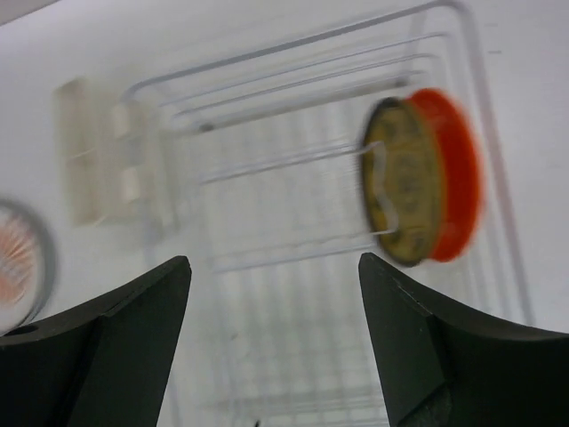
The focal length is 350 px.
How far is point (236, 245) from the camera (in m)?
0.416
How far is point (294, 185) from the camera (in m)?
0.403
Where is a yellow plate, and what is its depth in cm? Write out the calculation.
Pixel: (402, 168)
Opposite edges: (395, 98), (411, 265)
Apparent size = √((411 − 395)² + (265 − 98)²) = 168 px
Actual size ≈ 14.1 cm
Depth = focal length × actual size ÷ apparent size = 350 × 14.1 ÷ 168 = 29.4 cm
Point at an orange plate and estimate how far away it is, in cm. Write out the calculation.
Pixel: (449, 124)
Opposite edges: (439, 91), (460, 252)
Apparent size = √((460 − 439)² + (252 − 91)²) = 162 px
Actual size ≈ 12.4 cm
Depth = focal length × actual size ÷ apparent size = 350 × 12.4 ÷ 162 = 26.8 cm
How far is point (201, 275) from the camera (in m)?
0.425
